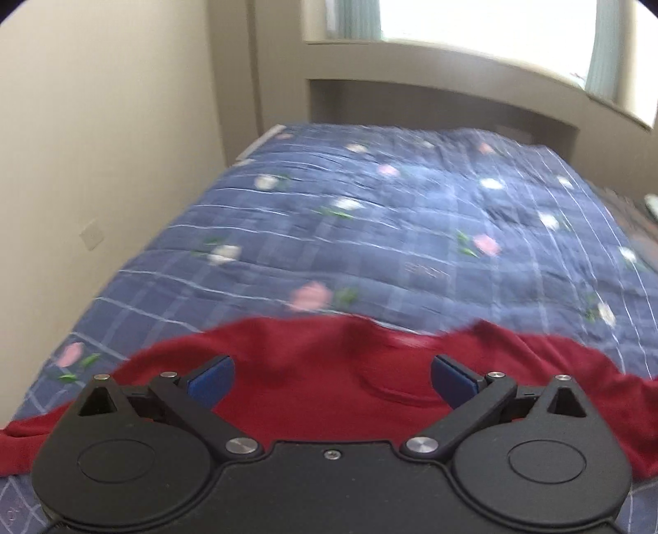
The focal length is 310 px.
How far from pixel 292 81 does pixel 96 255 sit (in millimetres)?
1195

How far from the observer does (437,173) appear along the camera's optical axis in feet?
2.110

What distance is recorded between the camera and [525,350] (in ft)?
0.928

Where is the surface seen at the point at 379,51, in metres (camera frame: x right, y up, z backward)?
(0.205, 1.034, -1.071)

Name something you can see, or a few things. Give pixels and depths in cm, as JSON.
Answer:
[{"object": "blue checked quilt", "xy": [411, 230], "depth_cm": 47.7}, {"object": "dark red long-sleeved shirt", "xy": [313, 386], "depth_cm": 27.9}, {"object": "beige wall", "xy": [103, 143], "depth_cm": 85.0}]

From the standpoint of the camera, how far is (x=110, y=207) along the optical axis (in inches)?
38.54

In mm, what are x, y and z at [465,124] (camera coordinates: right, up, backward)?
(770, 927, -1495)

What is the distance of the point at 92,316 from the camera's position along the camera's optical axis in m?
0.339

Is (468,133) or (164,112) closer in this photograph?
(468,133)

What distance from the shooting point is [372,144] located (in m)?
0.767

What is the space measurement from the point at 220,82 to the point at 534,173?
1.555m

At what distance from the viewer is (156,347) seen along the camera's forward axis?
0.930 ft

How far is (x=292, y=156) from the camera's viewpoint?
2.294ft

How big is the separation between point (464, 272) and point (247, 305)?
293mm

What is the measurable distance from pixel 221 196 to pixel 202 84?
3.979 feet

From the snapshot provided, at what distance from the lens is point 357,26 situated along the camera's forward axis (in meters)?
1.280

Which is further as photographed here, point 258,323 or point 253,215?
point 253,215

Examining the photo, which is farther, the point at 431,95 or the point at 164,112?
the point at 431,95
